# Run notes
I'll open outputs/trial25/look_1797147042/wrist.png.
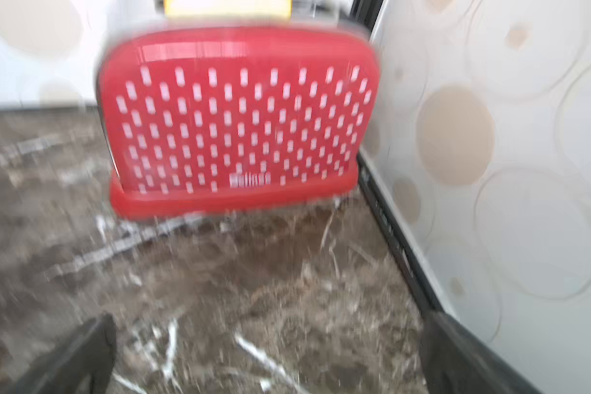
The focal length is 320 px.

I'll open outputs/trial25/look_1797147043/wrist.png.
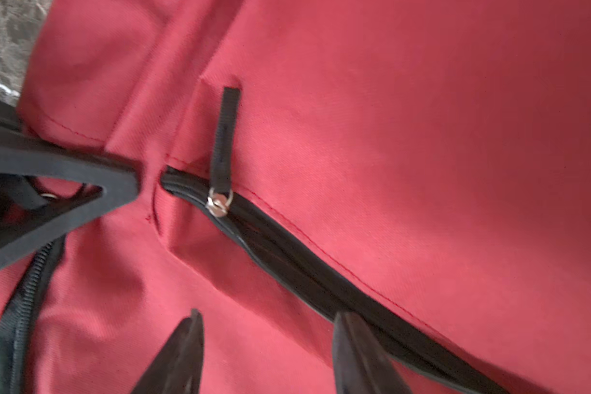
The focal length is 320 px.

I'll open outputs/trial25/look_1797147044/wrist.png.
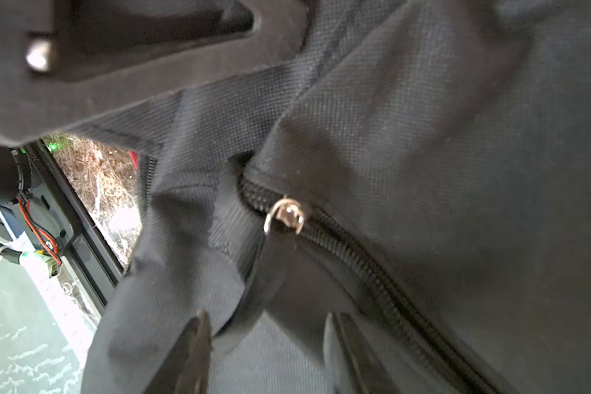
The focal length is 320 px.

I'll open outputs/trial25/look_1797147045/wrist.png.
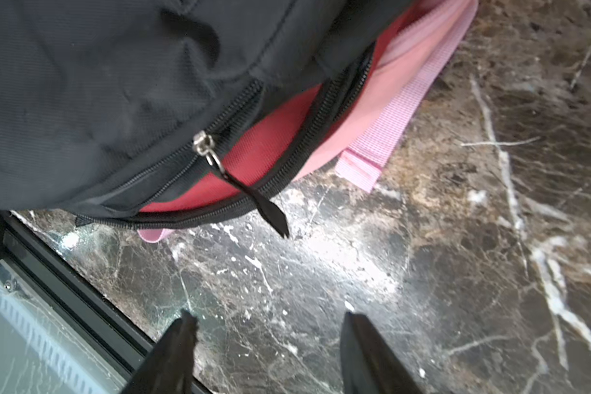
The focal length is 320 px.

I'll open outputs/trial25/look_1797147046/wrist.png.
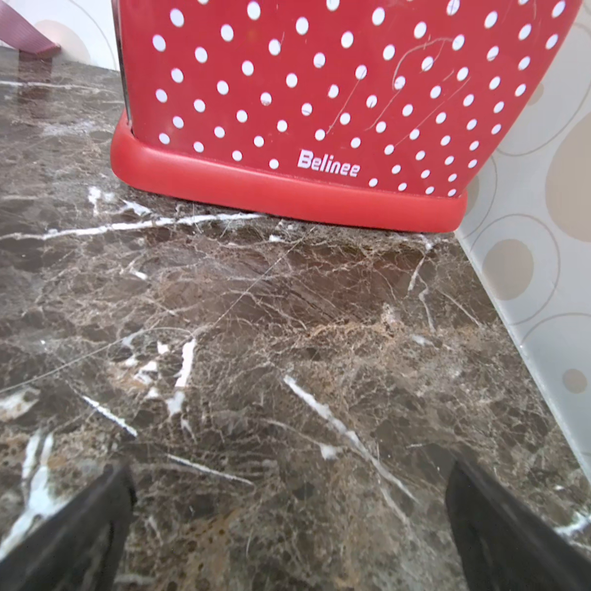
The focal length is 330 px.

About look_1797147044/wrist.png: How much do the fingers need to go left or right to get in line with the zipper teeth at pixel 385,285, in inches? right 1.4 inches
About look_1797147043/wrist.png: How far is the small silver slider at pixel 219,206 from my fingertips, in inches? 2.3 inches
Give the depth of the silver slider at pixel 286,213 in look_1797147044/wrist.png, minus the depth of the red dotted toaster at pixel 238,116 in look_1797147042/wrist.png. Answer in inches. -7.0 inches
